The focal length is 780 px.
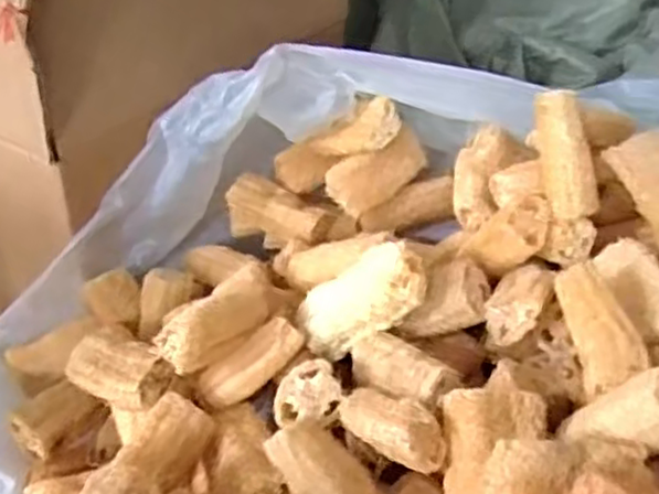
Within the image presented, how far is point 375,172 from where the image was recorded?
894 mm

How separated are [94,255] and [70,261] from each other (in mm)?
30

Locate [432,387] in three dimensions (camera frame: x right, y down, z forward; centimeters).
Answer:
(8.5, 11.7, 65.2)

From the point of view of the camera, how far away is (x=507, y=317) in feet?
2.38

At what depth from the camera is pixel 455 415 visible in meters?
0.62

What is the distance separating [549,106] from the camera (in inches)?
29.09

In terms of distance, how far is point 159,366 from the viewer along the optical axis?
70.5cm

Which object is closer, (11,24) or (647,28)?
(11,24)

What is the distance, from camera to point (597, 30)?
1530mm

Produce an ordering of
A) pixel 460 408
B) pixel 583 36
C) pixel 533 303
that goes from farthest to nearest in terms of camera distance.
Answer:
pixel 583 36
pixel 533 303
pixel 460 408

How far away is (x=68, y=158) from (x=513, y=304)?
510 mm

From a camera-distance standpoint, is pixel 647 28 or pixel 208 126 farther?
pixel 647 28

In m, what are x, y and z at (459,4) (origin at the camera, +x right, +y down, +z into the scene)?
(0.281, -0.524, 1.704)

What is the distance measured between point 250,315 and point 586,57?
968 mm

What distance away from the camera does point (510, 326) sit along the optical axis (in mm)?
725

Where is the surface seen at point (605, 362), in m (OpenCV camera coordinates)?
(0.221, 0.092, 0.635)

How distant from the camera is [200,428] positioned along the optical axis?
0.69m

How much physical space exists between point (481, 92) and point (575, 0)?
0.84m

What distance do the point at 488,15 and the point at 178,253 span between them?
3.205 feet

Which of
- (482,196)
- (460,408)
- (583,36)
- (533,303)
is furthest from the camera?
(583,36)

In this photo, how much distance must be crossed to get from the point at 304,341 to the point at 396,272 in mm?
125

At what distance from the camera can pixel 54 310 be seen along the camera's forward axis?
0.94 meters

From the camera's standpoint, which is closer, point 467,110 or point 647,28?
point 467,110
